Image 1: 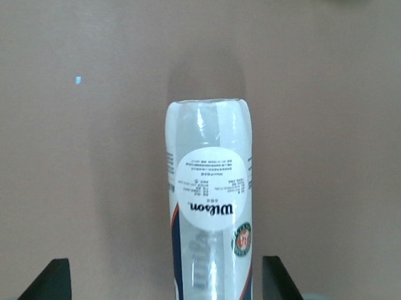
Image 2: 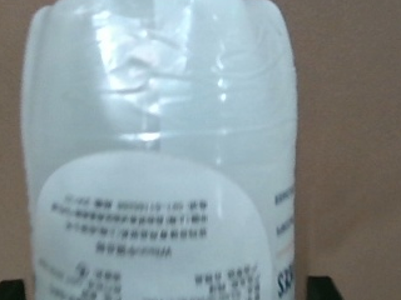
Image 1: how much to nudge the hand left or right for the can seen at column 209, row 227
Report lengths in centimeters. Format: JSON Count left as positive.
{"left_cm": -2.9}
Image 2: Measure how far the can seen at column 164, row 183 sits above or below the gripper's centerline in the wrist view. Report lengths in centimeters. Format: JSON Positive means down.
{"down_cm": -4.8}
